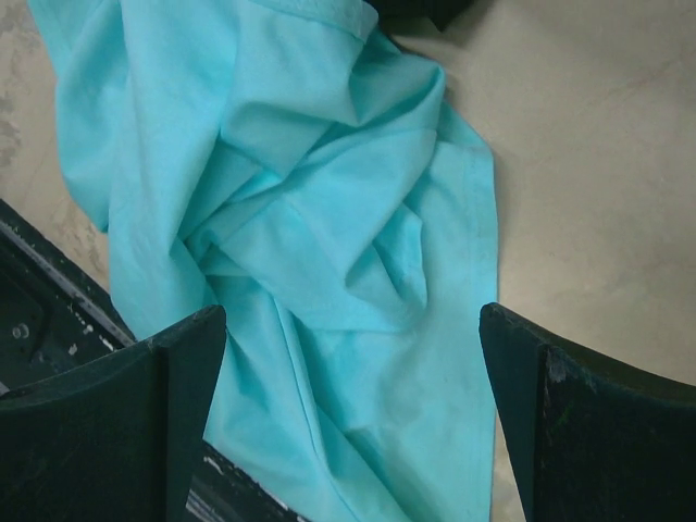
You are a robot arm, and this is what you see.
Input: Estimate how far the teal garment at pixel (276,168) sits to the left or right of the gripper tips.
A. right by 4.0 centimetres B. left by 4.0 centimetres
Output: B. left by 4.0 centimetres
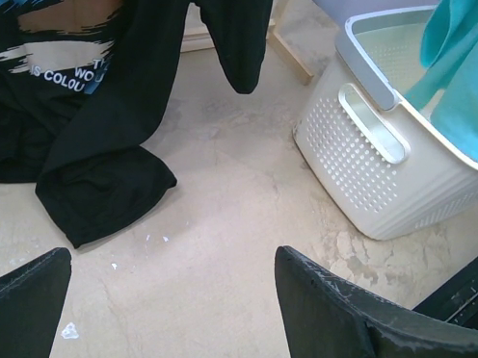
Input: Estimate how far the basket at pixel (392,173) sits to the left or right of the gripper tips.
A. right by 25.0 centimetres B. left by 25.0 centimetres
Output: A. right by 25.0 centimetres
